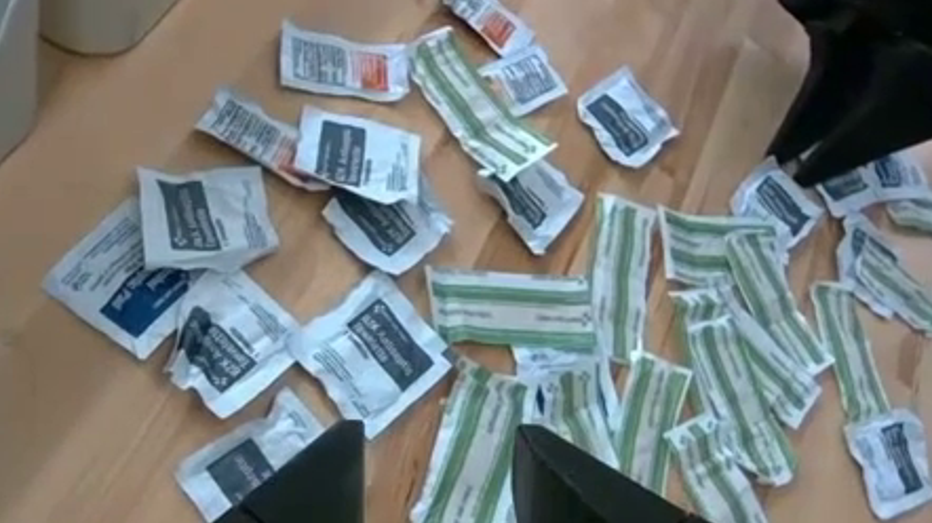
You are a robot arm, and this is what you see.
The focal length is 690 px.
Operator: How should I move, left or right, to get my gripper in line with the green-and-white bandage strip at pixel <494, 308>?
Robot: right
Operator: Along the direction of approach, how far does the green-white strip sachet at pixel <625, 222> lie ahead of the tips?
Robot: 256mm
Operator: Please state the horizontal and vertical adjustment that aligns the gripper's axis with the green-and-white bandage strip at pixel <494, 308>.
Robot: right by 39mm, then down by 34mm
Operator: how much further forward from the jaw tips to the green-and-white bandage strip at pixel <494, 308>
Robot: 202mm
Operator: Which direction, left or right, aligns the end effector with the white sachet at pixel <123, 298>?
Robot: left
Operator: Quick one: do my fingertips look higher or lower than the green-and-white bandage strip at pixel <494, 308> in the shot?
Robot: lower
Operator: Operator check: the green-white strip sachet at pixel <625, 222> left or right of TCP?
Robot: right
